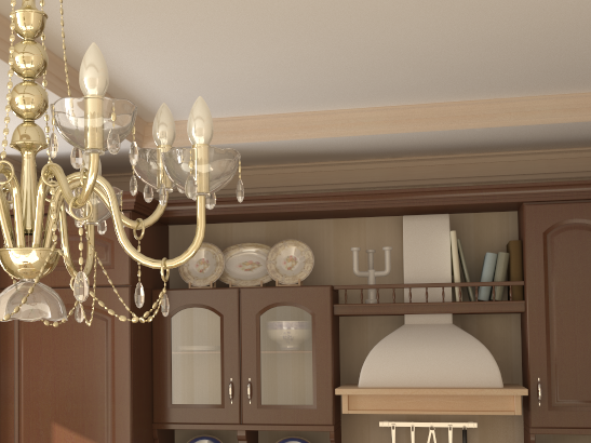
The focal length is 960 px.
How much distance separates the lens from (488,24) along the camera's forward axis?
294 cm

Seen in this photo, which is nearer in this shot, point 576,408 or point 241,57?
point 241,57

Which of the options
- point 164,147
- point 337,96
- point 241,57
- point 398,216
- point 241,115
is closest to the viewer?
point 164,147

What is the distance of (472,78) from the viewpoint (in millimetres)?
3526

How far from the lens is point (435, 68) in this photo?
3383 millimetres

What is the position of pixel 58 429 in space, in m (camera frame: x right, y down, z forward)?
(-1.00, 0.88, 3.95)

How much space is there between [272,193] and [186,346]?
0.85 meters

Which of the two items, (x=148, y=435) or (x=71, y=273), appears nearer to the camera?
(x=71, y=273)

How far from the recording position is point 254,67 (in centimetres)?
328

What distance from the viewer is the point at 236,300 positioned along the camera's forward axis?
420 centimetres

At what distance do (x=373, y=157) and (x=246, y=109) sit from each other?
782 mm

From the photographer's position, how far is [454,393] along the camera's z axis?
387 cm

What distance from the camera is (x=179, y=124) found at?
4.02 meters

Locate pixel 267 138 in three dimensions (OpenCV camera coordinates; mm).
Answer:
(-118, -338, 3984)

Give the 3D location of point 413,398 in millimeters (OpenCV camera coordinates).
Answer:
(479, 722, 3941)

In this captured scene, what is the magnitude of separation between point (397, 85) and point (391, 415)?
156 centimetres

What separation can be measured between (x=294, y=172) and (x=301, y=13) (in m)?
1.79

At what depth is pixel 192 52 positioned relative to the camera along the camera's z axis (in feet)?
10.1

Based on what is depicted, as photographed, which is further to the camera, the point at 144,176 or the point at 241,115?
the point at 241,115

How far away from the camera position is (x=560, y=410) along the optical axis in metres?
3.97

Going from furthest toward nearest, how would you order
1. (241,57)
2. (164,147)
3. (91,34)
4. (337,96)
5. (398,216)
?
(398,216)
(337,96)
(241,57)
(91,34)
(164,147)

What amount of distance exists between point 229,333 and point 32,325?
0.86 metres

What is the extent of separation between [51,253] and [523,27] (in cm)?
217
